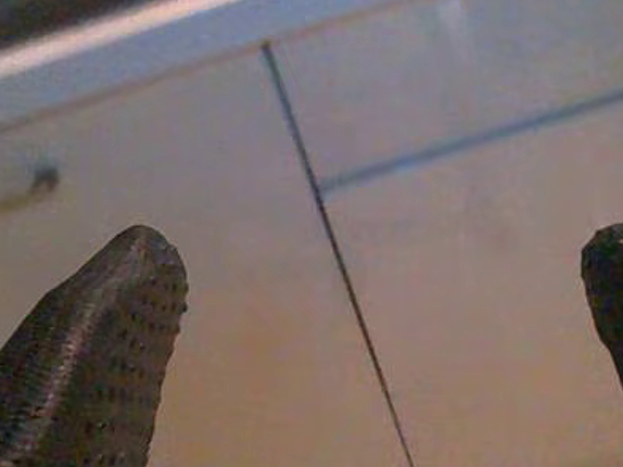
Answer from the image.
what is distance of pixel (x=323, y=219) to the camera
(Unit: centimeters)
52.8 centimetres
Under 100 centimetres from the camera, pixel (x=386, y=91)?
Yes
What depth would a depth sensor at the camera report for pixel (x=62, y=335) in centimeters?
7.2 centimetres
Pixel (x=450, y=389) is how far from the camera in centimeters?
65.7 centimetres
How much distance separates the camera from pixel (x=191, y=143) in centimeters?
47.9 centimetres
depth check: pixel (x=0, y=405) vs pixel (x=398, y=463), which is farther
Pixel (x=398, y=463)
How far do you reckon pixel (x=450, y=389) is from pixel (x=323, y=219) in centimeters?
25.1 centimetres
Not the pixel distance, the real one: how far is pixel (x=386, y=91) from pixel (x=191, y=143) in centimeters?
14.9 centimetres
